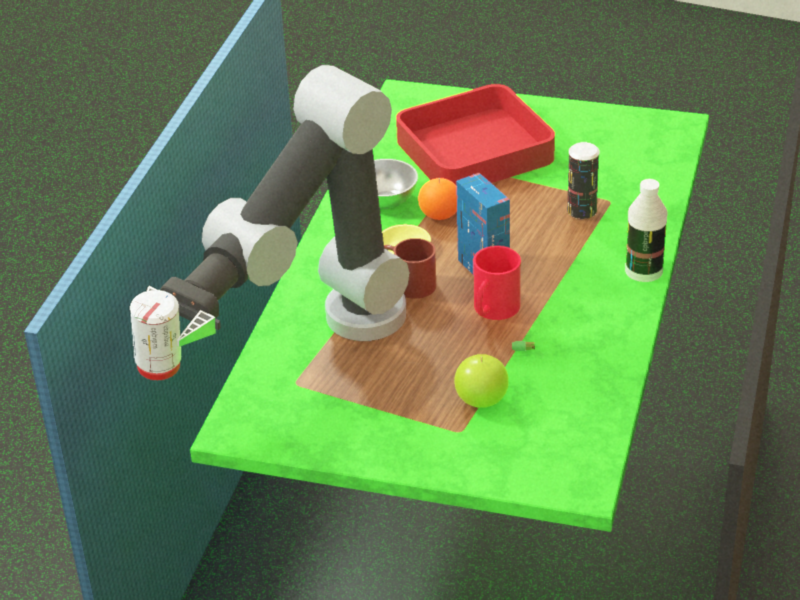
Question: I need to know: is the mug at [497, 282] nearer the camera than pixel [20, 410] is?
Answer: Yes.

Question: I need to know: is the bin at [476, 135] nearer the camera than the bottle at [646, 234] is?
Answer: No.

Question: I need to know: is pixel [114, 154] nearer the camera than pixel [394, 325] is?
Answer: No.

Question: I need to know: is pixel [650, 426] nearer the camera than pixel [178, 380] is?
Answer: No.

Question: I need to know: is pixel [388, 331] nearer the camera than pixel [517, 145] is?
Answer: Yes.

